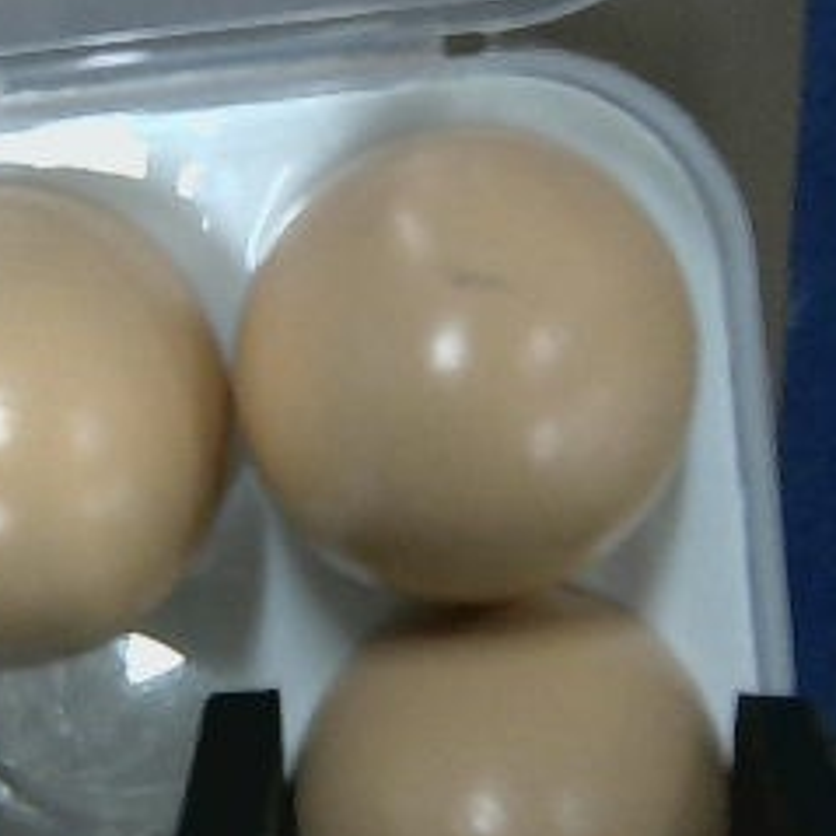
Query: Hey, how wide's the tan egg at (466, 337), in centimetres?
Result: roughly 4.1 cm
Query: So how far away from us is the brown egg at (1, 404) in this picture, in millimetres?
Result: roughly 134 mm
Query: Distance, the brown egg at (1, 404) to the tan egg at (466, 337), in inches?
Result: roughly 1.5 in
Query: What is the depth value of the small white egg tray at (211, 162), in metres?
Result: roughly 0.156 m
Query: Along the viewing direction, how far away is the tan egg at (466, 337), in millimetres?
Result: roughly 132 mm
